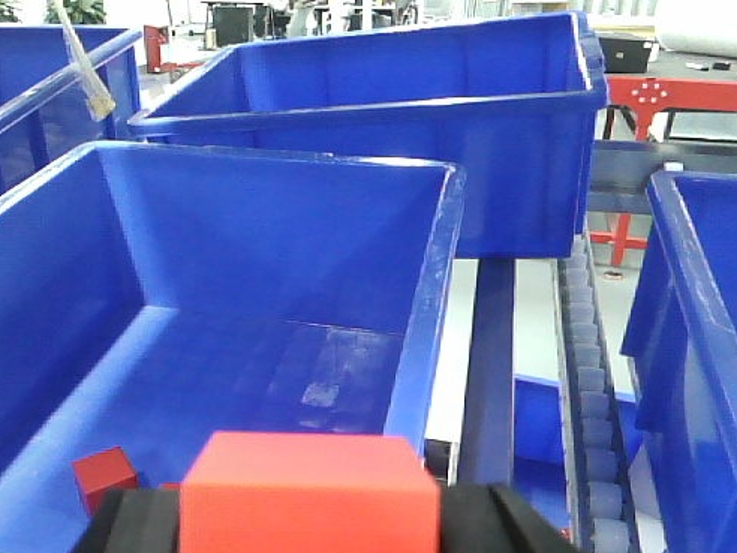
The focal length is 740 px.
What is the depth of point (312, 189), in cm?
64.8
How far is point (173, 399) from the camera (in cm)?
62.5
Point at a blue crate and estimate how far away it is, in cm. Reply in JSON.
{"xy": [273, 300], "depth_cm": 71.3}
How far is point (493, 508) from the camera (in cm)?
10.4
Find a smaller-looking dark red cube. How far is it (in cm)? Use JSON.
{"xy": [104, 477], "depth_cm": 50.8}
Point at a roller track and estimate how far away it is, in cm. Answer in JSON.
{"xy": [604, 451], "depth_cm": 57.7}
